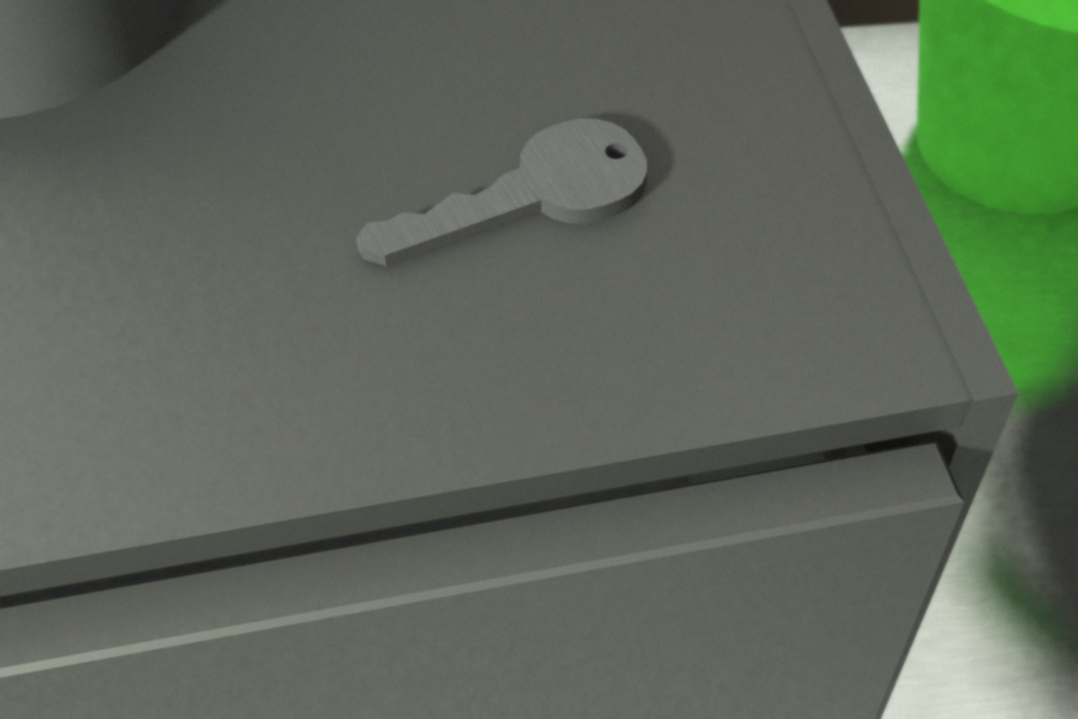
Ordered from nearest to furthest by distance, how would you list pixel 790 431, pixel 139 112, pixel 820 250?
pixel 790 431, pixel 820 250, pixel 139 112

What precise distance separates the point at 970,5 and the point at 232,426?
1.514 ft

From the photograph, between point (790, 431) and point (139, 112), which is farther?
point (139, 112)

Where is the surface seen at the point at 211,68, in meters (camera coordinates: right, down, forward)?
(-0.063, -0.056, 0.278)

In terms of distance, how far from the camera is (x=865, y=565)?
23.9 centimetres

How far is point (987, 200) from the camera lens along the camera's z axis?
0.684m

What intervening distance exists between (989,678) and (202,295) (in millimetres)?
398

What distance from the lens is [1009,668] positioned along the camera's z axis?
545mm

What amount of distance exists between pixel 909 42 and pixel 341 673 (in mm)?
613

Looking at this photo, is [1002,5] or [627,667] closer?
[627,667]

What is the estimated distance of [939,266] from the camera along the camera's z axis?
24.4 centimetres

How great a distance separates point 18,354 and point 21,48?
61 millimetres

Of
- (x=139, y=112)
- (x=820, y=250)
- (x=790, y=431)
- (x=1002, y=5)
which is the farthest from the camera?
(x=1002, y=5)

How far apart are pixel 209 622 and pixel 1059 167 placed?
0.535m

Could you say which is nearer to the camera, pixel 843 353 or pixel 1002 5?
pixel 843 353

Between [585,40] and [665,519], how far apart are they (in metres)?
0.104

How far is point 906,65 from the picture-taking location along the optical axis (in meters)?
0.749

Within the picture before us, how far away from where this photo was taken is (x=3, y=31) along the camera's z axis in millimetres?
256

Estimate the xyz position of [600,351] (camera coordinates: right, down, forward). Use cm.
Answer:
(1.0, -0.1, 23.5)

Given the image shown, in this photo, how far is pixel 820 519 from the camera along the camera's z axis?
226mm

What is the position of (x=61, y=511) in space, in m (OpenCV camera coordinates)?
(-0.072, 0.023, 0.218)

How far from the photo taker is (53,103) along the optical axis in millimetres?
272

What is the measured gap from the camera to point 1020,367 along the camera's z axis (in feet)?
2.067
